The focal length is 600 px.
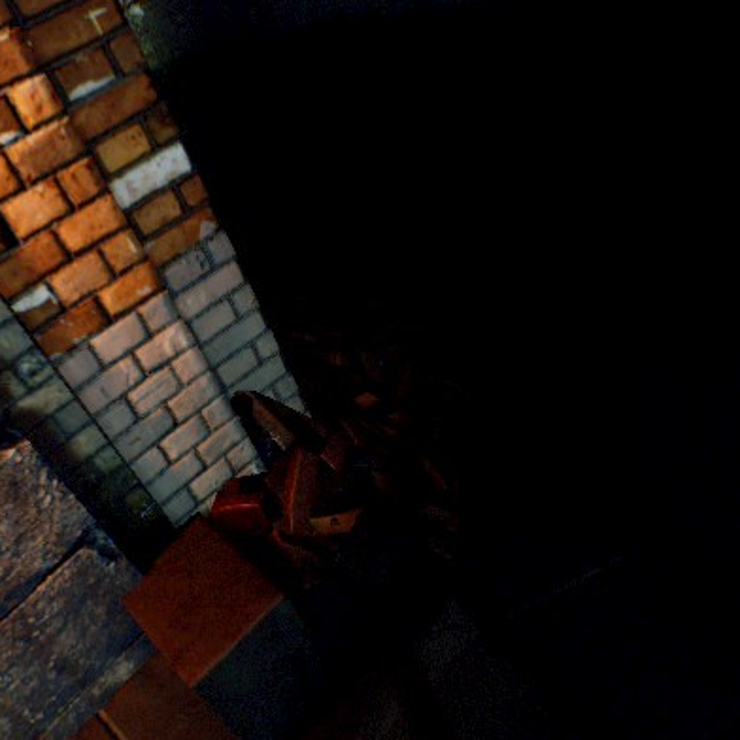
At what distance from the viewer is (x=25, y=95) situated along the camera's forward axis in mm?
1270

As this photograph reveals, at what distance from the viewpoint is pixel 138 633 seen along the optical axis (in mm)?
1703

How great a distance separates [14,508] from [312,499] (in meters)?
1.01

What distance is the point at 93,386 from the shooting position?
1521mm

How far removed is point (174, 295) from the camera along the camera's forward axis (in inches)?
70.2

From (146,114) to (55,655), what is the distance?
1.51 m

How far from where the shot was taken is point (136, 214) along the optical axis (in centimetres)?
165

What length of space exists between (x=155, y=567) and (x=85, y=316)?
78cm

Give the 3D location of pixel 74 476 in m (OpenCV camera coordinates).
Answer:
(-0.88, 0.32, 1.65)

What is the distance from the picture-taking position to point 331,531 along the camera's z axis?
2.11m

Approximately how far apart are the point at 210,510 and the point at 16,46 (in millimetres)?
1339

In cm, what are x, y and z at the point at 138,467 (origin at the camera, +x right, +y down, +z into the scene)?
(-69, 29, 167)

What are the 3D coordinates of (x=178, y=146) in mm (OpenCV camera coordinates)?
(-549, -620, 1677)

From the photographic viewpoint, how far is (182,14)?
14555mm

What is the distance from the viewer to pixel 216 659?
1400 millimetres

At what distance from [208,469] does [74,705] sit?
0.79 meters

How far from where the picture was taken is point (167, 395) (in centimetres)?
168
